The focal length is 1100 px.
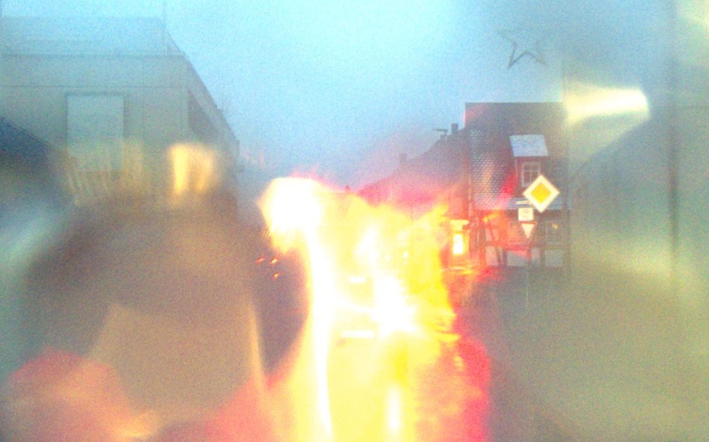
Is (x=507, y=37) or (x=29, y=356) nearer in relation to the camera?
(x=29, y=356)

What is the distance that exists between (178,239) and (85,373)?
36317 millimetres

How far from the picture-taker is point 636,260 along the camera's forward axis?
45.6 feet

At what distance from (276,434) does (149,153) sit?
45.8 m

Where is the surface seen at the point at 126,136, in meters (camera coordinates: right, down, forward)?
(-10.99, -3.87, 54.43)

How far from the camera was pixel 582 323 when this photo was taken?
21630 millimetres

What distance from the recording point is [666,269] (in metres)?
13.8

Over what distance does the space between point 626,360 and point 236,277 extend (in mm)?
50129

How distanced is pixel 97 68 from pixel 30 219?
87.0 ft

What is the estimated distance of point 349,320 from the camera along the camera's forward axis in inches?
691

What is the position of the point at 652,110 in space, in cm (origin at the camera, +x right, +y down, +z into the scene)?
(379, -134, 1390)

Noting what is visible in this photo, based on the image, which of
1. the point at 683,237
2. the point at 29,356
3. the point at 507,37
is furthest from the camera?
the point at 507,37

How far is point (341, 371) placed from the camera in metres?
17.5

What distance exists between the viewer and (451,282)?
41.4 m

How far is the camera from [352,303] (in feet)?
57.7

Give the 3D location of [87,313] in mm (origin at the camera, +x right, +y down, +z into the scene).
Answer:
(-4525, 1508, 19010)

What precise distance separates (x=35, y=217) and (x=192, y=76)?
84.2 ft

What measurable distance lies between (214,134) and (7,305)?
5239 centimetres

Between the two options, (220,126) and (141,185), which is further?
(220,126)

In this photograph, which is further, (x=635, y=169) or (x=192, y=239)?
(x=192, y=239)

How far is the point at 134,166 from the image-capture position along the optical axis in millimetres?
54440

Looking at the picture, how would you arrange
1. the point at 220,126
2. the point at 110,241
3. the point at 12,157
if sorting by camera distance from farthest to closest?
the point at 220,126, the point at 110,241, the point at 12,157

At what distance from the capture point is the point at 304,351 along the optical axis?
58.0ft
